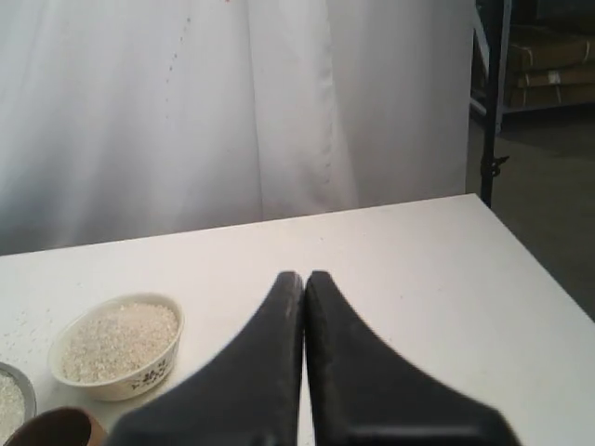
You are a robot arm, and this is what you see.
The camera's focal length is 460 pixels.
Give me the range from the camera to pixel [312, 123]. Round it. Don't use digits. thirty-two inches
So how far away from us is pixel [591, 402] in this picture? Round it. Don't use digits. fifteen inches
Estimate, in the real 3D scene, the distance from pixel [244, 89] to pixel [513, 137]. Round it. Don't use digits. eighty-nine inches
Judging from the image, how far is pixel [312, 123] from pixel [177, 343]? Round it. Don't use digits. nineteen inches
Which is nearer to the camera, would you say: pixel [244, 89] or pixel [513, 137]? pixel [244, 89]
